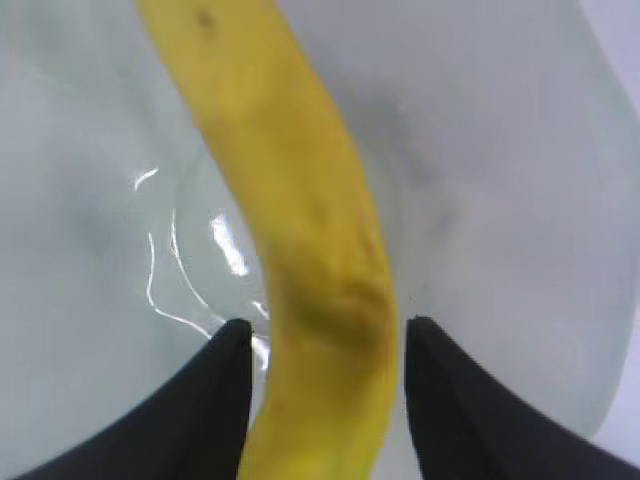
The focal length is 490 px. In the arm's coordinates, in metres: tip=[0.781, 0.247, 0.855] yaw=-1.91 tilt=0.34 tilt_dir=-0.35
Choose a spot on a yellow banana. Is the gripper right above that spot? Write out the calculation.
Yellow banana: pixel (267, 119)
Spot straight below the gripper: (330, 348)
Offset right in the picture ≈ -0.019 m
Offset up in the picture ≈ 0.065 m
Picture right, in the arm's axes = (cos(yaw), sin(yaw)) = (cos(-1.91), sin(-1.91)) = (-0.333, -0.943)
Picture up, in the arm's axes = (-sin(yaw), cos(yaw)) = (0.943, -0.333)
Move = offset right × picture right + offset up × picture up = -0.019 × (-0.333, -0.943) + 0.065 × (0.943, -0.333) = (0.068, -0.004) m
Goal = tip + move = (0.781, 0.247) + (0.068, -0.004) = (0.849, 0.243) m
Distance to move = √(0.068² + (-0.004)²) = 0.068 m
Lined up (within 0.02 m)? 0.068 ≥ 0.02, so no
